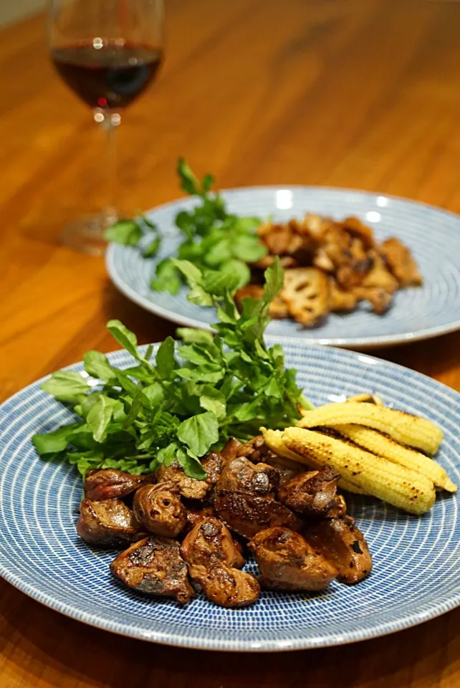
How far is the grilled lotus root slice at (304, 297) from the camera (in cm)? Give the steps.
Endpoints: (304, 267), (305, 327)
Real size ≈ 3.7 cm
Apparent size = √((305 − 304)² + (327 − 267)²) = 60 px
Focal length ≈ 1370 px
Depth = focal length × real size / apparent size = 1370 × 3.7 / 60 = 84.5 cm
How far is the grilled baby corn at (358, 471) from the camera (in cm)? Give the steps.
Endpoints: (282, 436), (434, 502)
Real size ≈ 7.8 cm
Apparent size = √((434 − 282)² + (502 − 436)²) = 166 px
Depth = focal length × real size / apparent size = 1370 × 7.8 / 166 = 64.4 cm
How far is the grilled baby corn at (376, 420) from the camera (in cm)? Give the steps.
Endpoints: (305, 412), (441, 441)
Real size ≈ 6.9 cm
Apparent size = √((441 − 305)² + (441 − 412)²) = 139 px
Depth = focal length × real size / apparent size = 1370 × 6.9 / 139 = 68.0 cm
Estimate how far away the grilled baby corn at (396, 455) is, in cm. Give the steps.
Endpoints: (338, 425), (456, 488)
Real size ≈ 6.5 cm
Apparent size = √((456 − 338)² + (488 − 425)²) = 134 px
Depth = focal length × real size / apparent size = 1370 × 6.5 / 134 = 66.5 cm
